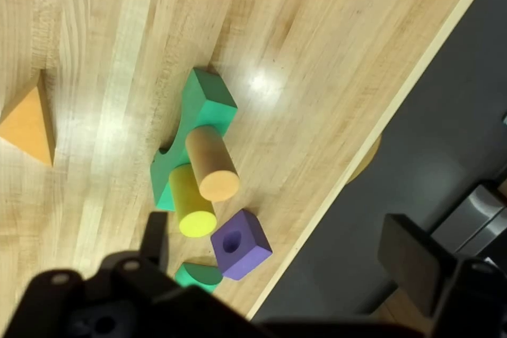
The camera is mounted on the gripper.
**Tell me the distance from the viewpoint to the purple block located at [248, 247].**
About 0.56 m.

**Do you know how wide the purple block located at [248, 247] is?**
About 0.09 m, judging by the image.

